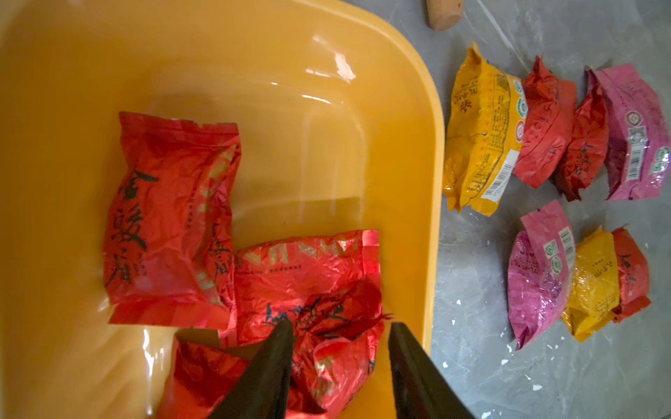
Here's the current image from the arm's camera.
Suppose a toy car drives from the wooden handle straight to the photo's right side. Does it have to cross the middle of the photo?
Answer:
No
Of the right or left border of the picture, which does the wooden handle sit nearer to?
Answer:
Right
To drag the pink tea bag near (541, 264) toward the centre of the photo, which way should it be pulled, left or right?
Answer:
Left
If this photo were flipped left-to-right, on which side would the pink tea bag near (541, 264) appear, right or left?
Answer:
Left
